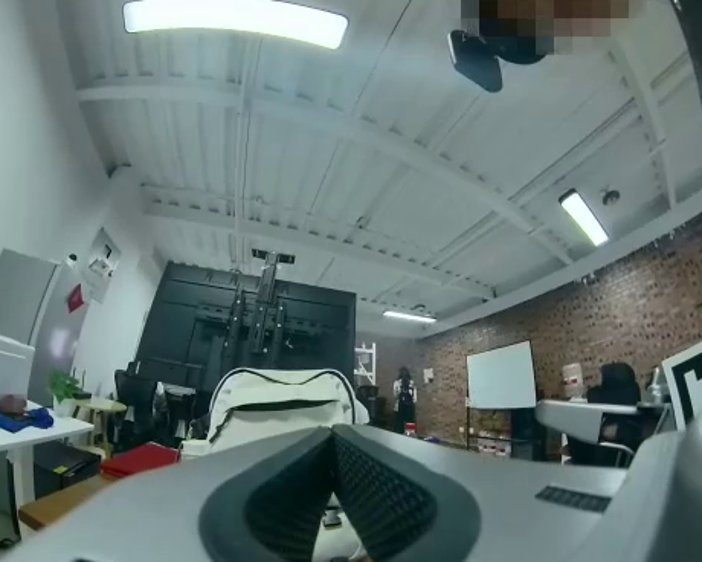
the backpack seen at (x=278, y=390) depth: 54.4 cm
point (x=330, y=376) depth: 64.8 cm
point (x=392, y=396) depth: 596.0 cm
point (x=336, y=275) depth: 478.5 cm
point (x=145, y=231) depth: 296.1 cm
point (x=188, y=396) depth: 203.8 cm
